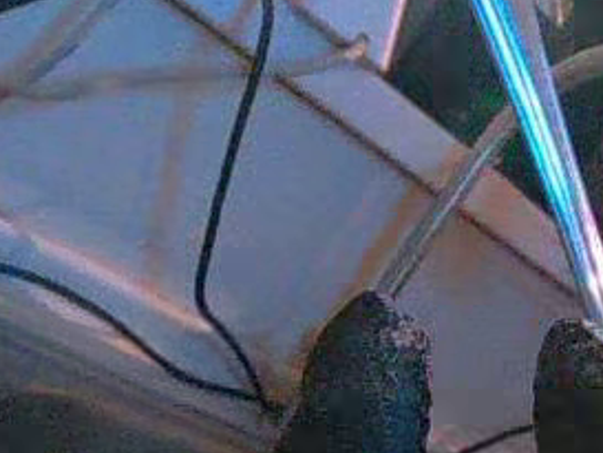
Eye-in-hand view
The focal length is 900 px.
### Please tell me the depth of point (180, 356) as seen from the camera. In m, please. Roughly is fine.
0.60 m

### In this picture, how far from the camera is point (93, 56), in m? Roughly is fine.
0.55 m

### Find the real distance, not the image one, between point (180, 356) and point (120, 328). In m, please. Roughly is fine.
0.04 m

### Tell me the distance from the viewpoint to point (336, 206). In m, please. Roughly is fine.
0.63 m

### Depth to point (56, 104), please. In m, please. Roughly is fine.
0.55 m

